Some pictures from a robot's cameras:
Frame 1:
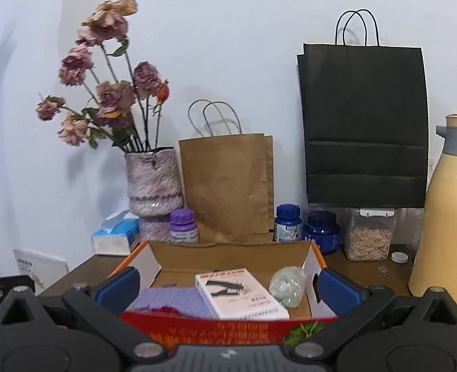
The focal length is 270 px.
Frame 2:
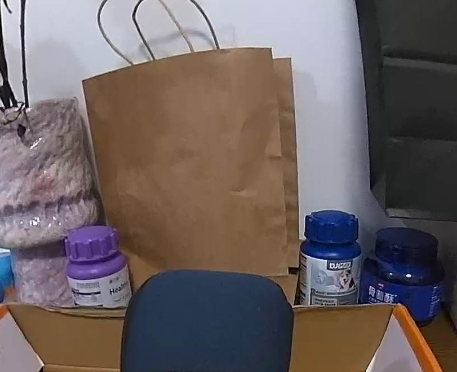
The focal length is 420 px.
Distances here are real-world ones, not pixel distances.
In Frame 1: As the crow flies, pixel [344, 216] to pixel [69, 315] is 578 mm.
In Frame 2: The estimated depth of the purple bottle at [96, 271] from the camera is 383 mm.
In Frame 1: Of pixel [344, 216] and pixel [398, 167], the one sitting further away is pixel [344, 216].
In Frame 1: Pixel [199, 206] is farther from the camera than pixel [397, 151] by 182 mm.
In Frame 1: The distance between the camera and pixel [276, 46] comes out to 578 mm.
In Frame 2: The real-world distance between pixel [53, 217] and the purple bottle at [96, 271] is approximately 74 mm.
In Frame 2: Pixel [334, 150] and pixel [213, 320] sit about 337 mm from each other.
